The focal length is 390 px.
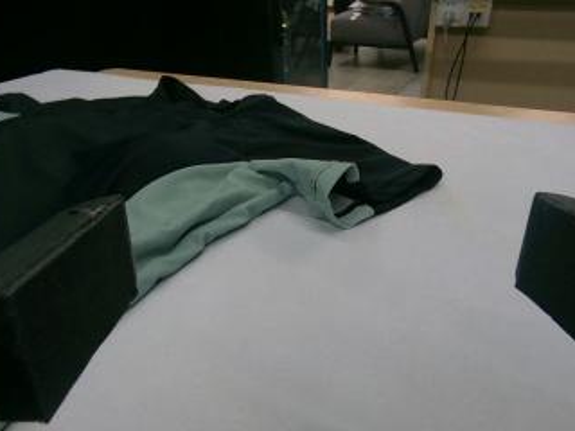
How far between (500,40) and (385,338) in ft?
4.81

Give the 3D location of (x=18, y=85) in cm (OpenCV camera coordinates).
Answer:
(-41.2, -20.0, 60.5)

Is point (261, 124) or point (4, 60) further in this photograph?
point (4, 60)

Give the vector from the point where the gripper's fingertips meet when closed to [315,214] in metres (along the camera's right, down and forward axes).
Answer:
(0.006, -0.009, 0.138)

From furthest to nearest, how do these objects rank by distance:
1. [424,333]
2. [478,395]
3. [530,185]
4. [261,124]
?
[261,124] > [530,185] > [424,333] > [478,395]

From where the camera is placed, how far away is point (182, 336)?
0.18m

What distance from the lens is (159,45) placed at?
1.25m

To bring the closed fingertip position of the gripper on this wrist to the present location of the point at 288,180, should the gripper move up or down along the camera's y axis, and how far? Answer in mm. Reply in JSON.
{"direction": "up", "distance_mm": 32}

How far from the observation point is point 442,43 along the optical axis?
4.568 feet

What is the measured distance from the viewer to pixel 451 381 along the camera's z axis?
5.83 inches

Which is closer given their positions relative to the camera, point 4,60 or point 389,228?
point 389,228

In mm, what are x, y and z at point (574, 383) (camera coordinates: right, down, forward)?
(108, 64, 143)

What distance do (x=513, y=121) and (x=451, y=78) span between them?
1.21m

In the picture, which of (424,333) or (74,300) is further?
(424,333)

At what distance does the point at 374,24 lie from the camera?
3006 millimetres

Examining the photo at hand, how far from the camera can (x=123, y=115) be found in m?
0.39

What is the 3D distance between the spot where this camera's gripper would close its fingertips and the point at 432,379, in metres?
0.08

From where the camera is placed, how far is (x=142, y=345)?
6.89 inches

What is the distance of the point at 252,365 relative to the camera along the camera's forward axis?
16.3 cm

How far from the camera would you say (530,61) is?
1.27 metres

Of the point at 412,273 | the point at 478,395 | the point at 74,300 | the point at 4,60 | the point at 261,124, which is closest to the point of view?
the point at 74,300

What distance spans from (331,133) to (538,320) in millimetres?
214

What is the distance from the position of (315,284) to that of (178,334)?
7.0 cm

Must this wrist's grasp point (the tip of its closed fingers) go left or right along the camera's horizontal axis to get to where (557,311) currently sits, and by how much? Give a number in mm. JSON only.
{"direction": "right", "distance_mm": 47}

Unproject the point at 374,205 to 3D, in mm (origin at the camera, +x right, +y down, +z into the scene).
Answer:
(57, -6, 254)

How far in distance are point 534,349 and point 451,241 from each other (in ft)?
0.25
